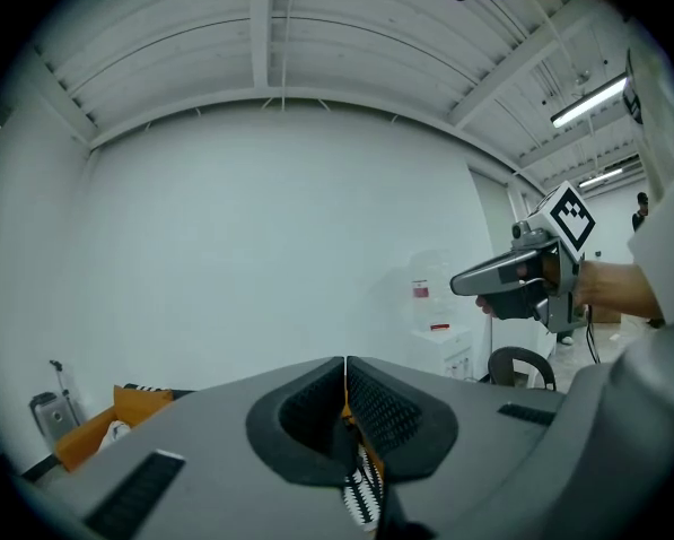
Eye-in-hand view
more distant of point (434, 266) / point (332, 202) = Point (332, 202).
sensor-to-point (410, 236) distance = 4.4 feet.
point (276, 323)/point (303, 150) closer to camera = Point (276, 323).
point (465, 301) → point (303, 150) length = 6.4 feet.
